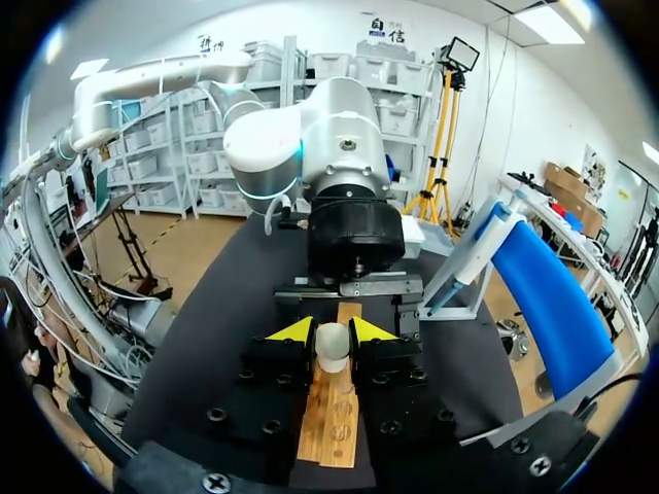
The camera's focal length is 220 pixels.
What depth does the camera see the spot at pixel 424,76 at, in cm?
Depth: 121.9 cm.

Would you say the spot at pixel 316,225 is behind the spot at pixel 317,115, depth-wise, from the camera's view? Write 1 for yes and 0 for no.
0

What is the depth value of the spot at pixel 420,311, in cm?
Somewhere near 39.5 cm.

